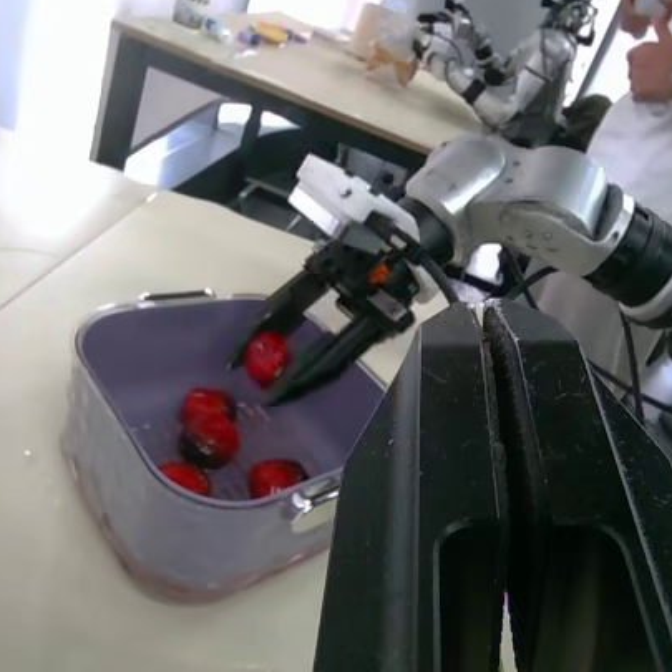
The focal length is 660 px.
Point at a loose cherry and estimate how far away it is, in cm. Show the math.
Pixel: (266, 359)
Endpoints: (250, 377), (281, 336)
Span in the image = sqrt((281 - 250)**2 + (377 - 336)**2) = 51 px
True span ~ 2.9 cm
Depth = focal length * true span / span in the image = 660 * 2.9 / 51 = 37.5 cm
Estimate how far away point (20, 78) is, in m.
1.114
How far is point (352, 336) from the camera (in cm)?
34.4
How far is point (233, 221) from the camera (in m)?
0.671
